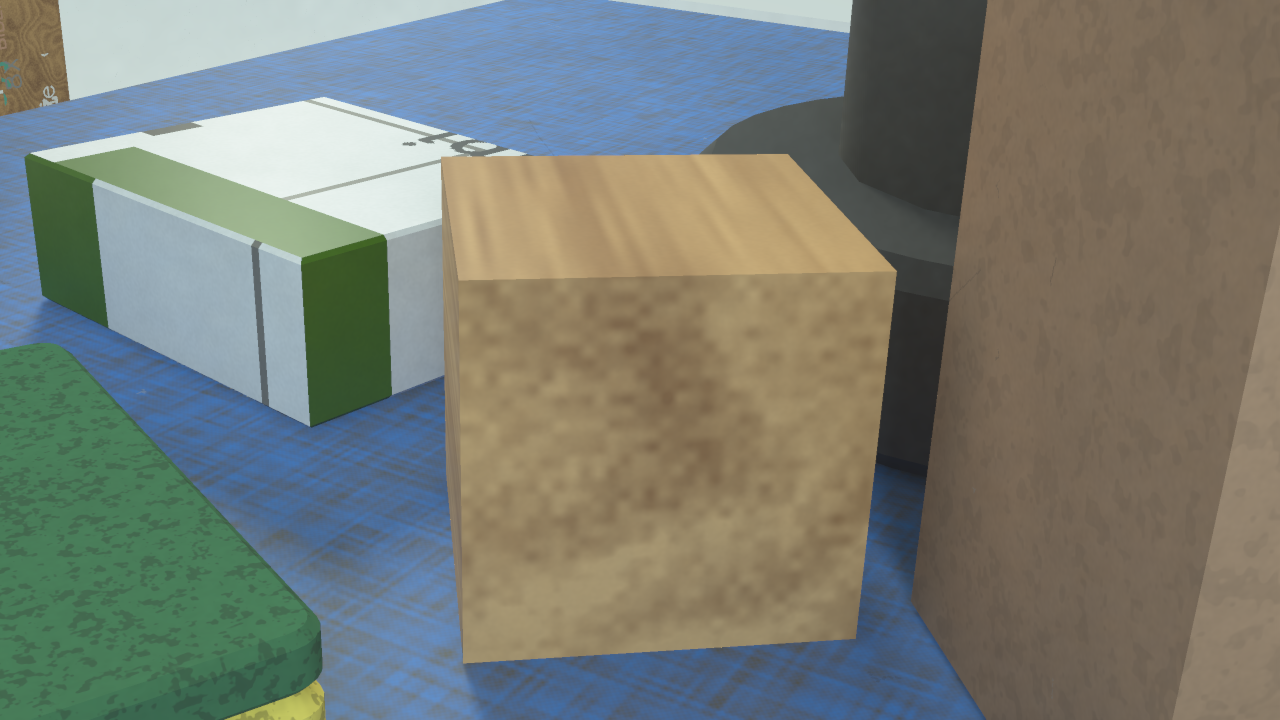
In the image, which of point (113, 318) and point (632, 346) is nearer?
point (632, 346)

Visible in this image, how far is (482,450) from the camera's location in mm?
170

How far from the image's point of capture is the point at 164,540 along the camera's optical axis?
0.435ft

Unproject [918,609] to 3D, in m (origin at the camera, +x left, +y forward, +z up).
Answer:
(-0.036, 0.194, -0.033)

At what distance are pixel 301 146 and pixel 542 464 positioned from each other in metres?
0.137

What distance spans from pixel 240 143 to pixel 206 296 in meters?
0.050

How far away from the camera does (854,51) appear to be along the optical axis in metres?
0.260

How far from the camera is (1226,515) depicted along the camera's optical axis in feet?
0.409

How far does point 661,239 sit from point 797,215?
0.021 m

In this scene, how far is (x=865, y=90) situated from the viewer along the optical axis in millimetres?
252

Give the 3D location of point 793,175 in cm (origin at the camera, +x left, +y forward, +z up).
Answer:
(-2.1, 20.5, 2.5)

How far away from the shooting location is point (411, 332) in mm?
249

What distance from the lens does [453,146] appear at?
0.290 m

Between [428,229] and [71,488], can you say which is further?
[428,229]

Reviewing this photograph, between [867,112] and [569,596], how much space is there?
0.111 m

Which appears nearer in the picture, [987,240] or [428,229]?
[987,240]

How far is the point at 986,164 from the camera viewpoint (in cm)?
16.7
